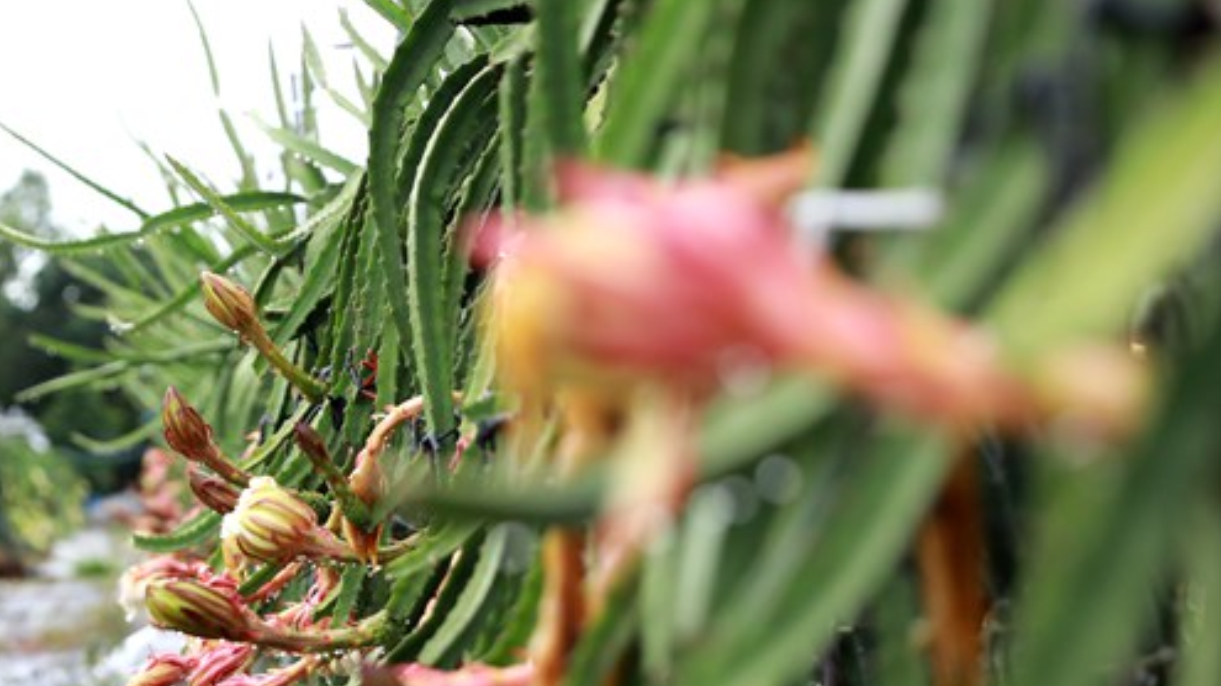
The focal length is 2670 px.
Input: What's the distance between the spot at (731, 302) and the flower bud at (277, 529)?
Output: It's about 90 cm.
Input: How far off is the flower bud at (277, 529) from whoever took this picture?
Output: 208 cm.
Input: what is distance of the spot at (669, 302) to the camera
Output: It's 121 cm away.
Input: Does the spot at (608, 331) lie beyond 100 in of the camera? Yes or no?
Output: no
